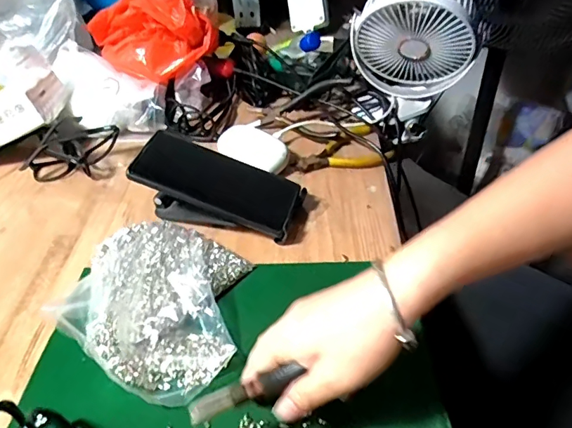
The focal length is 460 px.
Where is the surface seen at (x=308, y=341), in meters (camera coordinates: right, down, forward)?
(0.013, 0.075, 0.270)

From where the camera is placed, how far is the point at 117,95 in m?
0.609

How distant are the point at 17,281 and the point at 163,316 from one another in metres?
0.175

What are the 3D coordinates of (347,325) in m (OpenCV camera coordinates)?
(0.035, 0.064, 0.263)

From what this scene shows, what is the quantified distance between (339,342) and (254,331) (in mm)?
140

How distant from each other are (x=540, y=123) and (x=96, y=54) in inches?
46.59

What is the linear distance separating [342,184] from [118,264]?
254 mm

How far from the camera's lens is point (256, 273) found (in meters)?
0.431

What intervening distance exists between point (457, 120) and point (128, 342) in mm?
1272

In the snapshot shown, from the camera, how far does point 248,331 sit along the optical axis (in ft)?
1.268

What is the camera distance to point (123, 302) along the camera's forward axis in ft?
1.279

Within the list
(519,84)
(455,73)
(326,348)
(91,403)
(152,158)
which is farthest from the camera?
(519,84)

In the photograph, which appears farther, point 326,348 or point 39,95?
point 39,95

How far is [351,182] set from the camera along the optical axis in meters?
0.525

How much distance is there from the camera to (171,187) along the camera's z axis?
1.460ft

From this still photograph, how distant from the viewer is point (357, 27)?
1.949ft

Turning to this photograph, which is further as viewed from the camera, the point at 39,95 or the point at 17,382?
the point at 39,95

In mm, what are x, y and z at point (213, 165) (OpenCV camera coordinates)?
(-76, -50, 479)

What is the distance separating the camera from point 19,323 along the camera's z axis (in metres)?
0.410

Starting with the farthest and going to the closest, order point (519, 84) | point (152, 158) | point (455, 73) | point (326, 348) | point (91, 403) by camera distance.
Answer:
point (519, 84) → point (455, 73) → point (152, 158) → point (91, 403) → point (326, 348)

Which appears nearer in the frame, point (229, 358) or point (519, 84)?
point (229, 358)

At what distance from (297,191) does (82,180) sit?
0.275 m

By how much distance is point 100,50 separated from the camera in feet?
2.233
